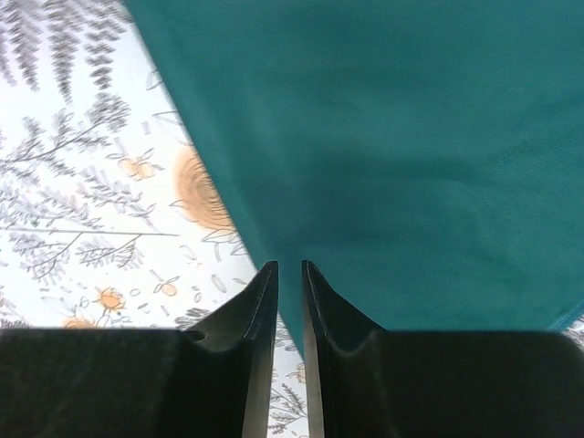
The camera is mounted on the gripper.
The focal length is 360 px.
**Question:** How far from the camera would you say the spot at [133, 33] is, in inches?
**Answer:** about 5.9 inches

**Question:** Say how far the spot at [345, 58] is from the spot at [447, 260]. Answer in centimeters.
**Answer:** about 9.7 centimeters

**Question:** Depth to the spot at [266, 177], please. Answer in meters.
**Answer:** about 0.162 meters

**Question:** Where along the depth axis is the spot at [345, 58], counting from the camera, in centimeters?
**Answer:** about 13.3 centimeters

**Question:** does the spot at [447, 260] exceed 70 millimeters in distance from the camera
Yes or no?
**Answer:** yes

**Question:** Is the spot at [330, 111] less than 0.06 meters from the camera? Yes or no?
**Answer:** no

